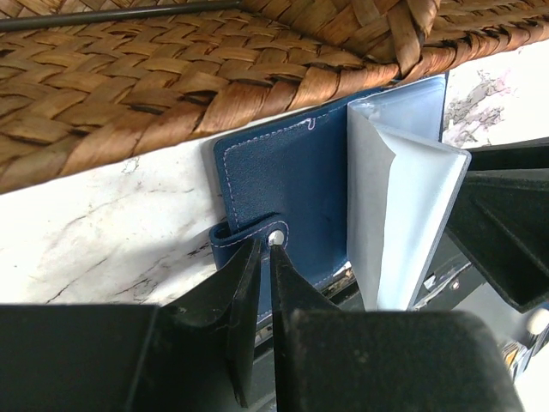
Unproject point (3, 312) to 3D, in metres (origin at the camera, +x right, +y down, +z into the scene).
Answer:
(-0.027, 0.010, 0.033)

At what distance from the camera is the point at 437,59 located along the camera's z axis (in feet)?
0.25

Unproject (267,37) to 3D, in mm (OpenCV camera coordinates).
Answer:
(-3, -49, 94)

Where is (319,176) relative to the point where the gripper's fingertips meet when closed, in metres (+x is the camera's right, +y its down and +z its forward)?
(0.028, -0.036, 0.024)

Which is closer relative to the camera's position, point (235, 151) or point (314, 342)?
point (314, 342)

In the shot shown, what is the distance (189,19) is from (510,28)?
0.10 metres

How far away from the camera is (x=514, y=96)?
0.26 m

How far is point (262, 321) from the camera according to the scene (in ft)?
0.65

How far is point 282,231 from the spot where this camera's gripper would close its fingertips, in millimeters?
26

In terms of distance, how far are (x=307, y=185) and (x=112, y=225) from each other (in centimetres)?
9.1

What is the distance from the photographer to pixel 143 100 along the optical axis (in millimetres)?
57

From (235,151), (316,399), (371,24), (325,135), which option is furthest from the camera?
(325,135)

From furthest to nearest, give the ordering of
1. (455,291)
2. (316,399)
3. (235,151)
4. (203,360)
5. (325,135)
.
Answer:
1. (455,291)
2. (325,135)
3. (235,151)
4. (203,360)
5. (316,399)

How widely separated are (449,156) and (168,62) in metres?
0.10

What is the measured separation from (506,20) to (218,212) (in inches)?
4.84

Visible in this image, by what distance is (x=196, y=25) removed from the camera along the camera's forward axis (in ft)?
0.33

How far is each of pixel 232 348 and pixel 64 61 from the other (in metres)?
0.07

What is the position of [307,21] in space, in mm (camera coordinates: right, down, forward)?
(8, -52, 91)

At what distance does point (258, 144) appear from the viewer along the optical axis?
0.14m

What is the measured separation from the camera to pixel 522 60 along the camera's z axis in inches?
9.80

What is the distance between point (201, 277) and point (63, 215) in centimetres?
6.6

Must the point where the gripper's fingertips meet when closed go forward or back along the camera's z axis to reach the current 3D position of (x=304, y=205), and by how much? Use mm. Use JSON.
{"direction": "forward", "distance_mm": 26}

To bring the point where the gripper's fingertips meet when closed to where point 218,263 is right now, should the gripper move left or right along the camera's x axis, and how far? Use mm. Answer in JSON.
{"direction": "left", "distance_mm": 20}

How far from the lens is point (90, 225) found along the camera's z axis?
122mm

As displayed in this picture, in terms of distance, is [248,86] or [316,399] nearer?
[316,399]

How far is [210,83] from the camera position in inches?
2.41

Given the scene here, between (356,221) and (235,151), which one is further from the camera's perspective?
(356,221)
